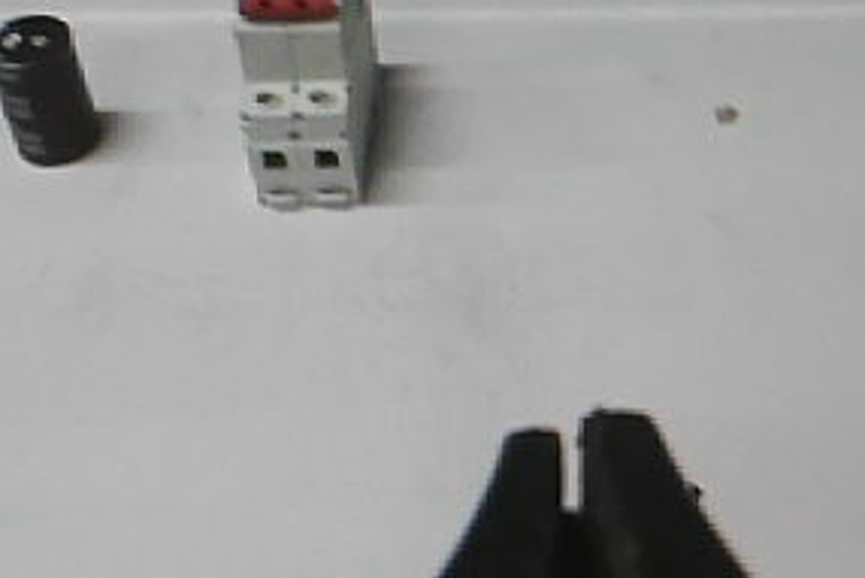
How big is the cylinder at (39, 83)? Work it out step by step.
Real span ≈ 5.3 cm
Edge pixels: (19, 21), (65, 161)
Apparent span = sqrt((65 - 19)^2 + (161 - 21)^2) = 147 px
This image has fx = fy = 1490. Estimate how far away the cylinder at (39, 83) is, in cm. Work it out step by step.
Distance = focal length * real span / apparent span = 1490 * 5.3 / 147 = 53.7 cm
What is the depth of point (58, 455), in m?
0.441
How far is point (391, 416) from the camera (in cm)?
45.0
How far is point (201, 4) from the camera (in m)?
0.615
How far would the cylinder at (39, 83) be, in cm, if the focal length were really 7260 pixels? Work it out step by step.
Distance = focal length * real span / apparent span = 7260 * 5.3 / 147 = 261.8 cm
